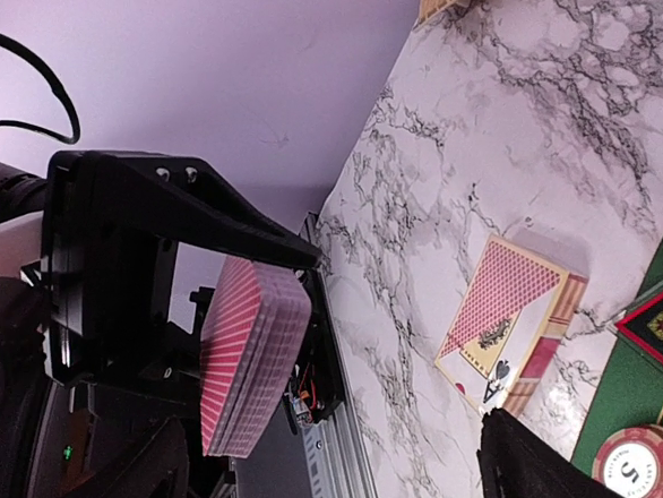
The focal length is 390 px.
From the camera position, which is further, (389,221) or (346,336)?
(346,336)

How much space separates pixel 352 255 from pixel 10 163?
566 millimetres

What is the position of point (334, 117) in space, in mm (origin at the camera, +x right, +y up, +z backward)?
(4, 184, -523)

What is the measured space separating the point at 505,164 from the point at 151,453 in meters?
0.255

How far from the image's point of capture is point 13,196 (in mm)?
137

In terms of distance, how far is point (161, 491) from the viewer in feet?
0.258

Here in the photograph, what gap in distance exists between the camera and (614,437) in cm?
12.2

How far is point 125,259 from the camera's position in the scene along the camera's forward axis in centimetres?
14.2

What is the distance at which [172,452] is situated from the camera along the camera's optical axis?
0.275 ft

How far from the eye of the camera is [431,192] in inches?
12.55

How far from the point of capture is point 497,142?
0.255m

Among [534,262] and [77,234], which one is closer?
[77,234]

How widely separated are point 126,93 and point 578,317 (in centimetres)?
55.0

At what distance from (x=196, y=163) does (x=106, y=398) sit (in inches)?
4.14

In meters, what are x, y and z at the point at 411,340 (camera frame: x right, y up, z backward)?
(0.063, -0.073, -0.301)

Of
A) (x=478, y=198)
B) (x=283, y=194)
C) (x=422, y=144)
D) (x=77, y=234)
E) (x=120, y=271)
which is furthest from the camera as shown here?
(x=283, y=194)

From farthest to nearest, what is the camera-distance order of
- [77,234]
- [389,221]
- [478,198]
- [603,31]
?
[389,221] → [478,198] → [603,31] → [77,234]

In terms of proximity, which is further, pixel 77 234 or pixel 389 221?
pixel 389 221

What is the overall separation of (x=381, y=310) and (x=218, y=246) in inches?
9.94

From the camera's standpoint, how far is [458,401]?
0.768ft

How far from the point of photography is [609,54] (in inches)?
6.60

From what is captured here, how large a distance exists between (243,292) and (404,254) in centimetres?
23.9

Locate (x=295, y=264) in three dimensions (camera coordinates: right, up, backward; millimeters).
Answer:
(-12, -5, -128)
